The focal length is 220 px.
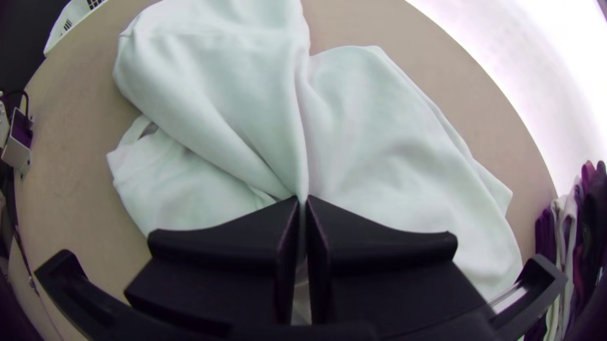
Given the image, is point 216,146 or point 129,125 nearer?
point 216,146

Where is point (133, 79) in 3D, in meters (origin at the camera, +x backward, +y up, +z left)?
(-0.135, 0.056, 0.144)

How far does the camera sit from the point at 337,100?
0.499 feet

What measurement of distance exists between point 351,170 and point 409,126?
6.3cm

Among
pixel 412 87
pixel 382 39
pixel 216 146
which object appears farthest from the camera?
pixel 382 39

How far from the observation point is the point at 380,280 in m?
0.037

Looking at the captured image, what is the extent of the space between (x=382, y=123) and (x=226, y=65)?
125 millimetres

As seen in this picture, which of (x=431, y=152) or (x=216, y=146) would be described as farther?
(x=431, y=152)

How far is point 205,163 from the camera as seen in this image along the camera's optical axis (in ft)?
0.447

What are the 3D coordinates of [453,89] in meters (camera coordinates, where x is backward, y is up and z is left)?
(-0.216, 0.068, -0.185)

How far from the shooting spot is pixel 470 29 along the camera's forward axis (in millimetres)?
271

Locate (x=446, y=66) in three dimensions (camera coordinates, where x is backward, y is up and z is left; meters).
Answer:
(-0.233, 0.105, -0.192)

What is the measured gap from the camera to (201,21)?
6.88 inches

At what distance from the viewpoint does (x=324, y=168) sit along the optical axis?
13.4 cm

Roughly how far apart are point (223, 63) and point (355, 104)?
0.104 m

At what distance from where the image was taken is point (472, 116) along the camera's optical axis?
0.674 ft

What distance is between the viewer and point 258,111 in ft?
0.426

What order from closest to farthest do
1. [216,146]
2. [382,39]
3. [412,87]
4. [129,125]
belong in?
[216,146]
[129,125]
[412,87]
[382,39]

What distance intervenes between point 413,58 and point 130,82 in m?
0.300

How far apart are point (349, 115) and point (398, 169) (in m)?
0.055

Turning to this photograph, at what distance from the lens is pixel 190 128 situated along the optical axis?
0.127m

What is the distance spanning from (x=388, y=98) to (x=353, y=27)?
124 millimetres
